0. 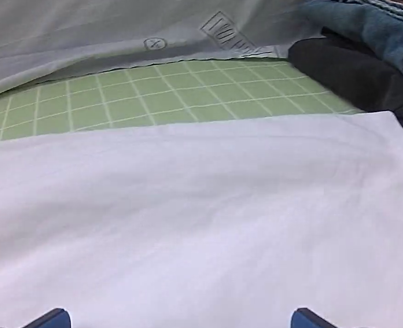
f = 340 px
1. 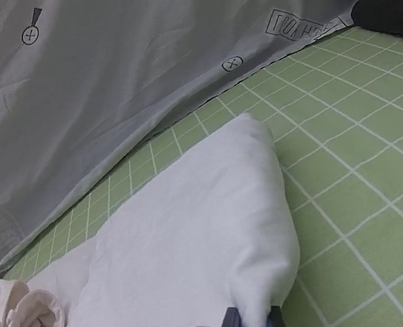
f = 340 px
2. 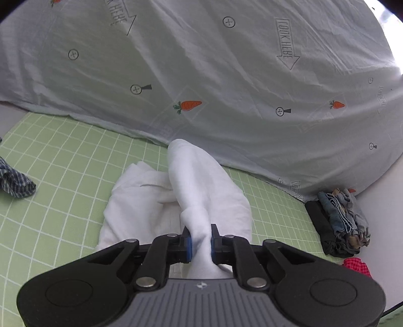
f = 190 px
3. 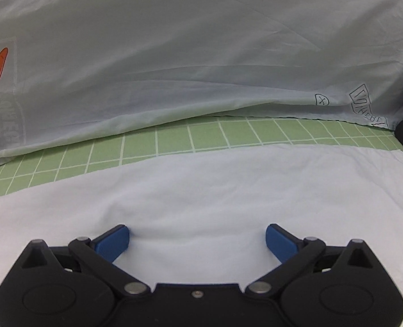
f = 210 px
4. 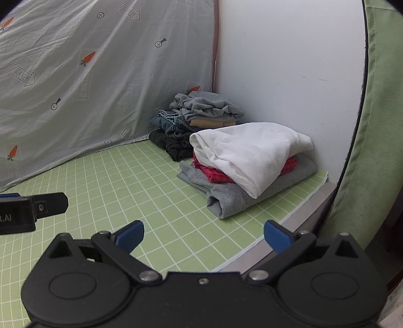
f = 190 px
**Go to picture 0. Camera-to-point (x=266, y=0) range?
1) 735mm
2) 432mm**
2

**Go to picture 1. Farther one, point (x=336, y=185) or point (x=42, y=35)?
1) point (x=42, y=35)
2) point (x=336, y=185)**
1

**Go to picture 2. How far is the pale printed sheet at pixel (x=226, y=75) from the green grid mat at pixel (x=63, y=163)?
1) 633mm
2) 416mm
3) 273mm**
2

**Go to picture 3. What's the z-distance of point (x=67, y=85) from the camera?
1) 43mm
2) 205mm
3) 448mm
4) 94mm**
2

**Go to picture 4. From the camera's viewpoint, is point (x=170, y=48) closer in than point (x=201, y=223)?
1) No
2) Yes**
1

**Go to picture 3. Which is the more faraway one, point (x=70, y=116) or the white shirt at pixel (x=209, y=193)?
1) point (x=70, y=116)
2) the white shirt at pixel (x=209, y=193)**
1

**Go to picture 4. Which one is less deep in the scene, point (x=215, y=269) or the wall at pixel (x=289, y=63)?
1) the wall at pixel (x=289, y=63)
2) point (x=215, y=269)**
2

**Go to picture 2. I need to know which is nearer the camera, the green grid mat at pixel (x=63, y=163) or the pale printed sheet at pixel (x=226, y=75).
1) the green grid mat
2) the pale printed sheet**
1

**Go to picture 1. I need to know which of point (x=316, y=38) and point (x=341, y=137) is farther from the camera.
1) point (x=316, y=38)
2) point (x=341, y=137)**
1

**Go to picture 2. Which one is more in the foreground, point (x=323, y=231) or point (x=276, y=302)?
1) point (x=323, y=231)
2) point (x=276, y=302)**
2

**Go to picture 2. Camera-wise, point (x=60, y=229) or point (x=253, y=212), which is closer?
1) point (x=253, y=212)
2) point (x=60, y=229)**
2

